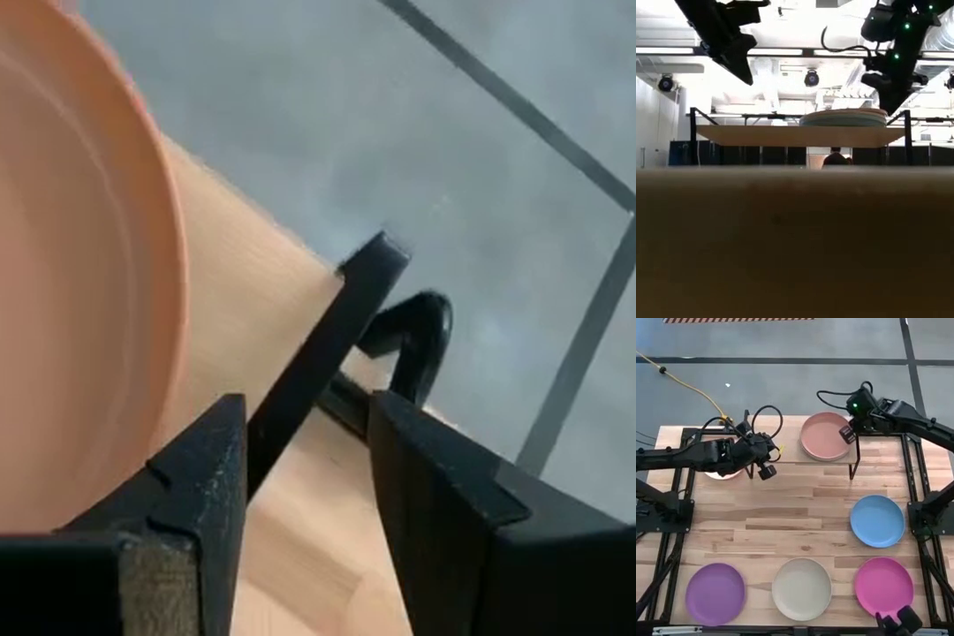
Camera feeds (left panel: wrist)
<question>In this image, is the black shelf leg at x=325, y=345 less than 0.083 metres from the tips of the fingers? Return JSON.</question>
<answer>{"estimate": true}</answer>
